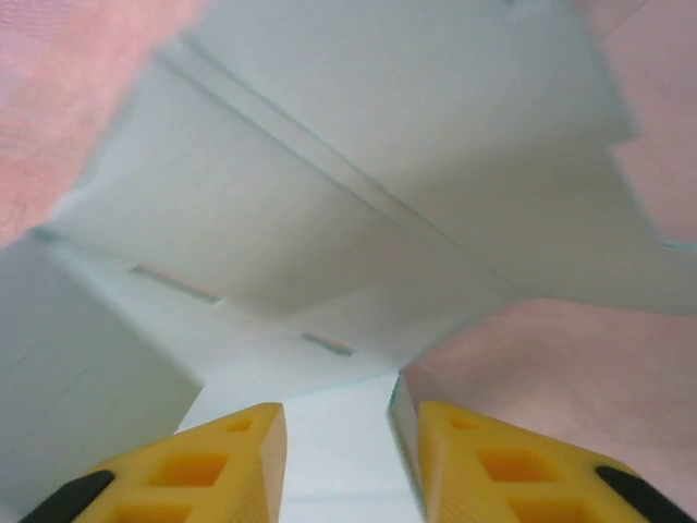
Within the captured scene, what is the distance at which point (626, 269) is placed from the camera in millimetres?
111

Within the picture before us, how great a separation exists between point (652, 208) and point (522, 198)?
0.104 ft

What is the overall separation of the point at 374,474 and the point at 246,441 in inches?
3.99

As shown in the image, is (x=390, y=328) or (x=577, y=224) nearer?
(x=577, y=224)

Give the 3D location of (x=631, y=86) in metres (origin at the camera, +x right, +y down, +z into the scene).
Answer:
(0.076, -0.046, 0.111)

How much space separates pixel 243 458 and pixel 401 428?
9.5cm

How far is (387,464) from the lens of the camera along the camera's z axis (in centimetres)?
15.4

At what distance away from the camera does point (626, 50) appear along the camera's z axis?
0.367 ft

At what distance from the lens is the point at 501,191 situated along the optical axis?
11.6 cm

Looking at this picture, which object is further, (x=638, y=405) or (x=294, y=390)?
(x=294, y=390)

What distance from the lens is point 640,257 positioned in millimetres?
109

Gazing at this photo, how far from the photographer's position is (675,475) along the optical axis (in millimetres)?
105

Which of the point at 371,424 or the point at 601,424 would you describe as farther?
the point at 371,424

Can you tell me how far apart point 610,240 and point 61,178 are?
375mm

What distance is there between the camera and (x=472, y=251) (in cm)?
12.6

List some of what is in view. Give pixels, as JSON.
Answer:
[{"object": "creased panels", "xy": [328, 218]}]

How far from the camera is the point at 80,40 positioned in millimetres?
319

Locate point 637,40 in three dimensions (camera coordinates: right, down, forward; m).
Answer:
(0.077, -0.058, 0.111)
